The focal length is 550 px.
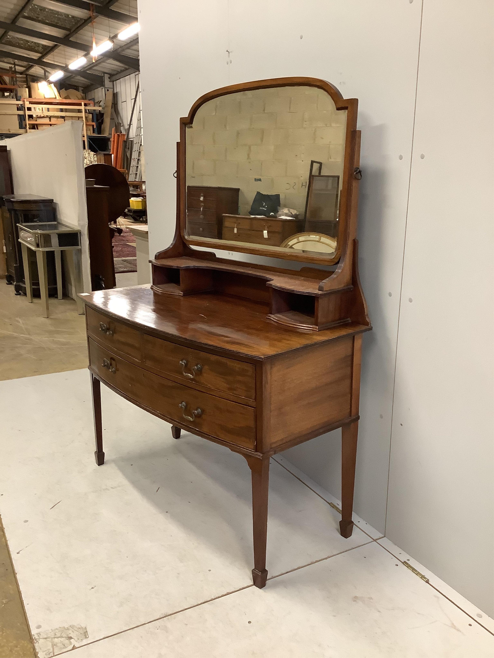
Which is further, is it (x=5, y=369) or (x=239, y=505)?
(x=5, y=369)

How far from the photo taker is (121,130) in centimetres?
1634

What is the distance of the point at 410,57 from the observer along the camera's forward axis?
1.68m

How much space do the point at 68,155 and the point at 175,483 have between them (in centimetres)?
388

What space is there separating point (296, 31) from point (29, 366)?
113 inches

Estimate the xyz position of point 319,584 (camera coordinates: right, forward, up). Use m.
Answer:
(0.24, 1.83, -0.85)

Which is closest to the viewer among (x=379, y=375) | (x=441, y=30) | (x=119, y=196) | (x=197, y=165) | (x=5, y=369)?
(x=441, y=30)

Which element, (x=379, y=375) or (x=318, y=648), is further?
(x=379, y=375)

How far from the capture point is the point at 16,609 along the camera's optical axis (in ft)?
5.70

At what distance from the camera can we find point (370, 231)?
1.92 metres

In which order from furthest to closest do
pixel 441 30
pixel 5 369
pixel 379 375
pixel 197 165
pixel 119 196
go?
pixel 119 196
pixel 5 369
pixel 197 165
pixel 379 375
pixel 441 30

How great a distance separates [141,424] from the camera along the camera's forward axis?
3.04 metres

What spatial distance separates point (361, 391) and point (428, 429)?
33cm

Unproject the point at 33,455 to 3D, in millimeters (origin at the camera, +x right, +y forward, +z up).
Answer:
(-1038, 2682, -614)

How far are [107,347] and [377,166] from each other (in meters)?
1.24

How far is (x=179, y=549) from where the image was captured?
2020 mm

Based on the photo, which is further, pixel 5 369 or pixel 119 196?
pixel 119 196

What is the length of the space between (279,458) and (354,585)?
87 cm

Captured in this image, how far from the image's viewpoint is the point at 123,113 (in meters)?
16.3

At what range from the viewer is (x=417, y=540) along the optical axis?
1.91 metres

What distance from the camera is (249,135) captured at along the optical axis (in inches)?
84.7

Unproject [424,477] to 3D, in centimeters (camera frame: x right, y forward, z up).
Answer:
(59, 185, -50)

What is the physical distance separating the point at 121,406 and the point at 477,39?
257cm
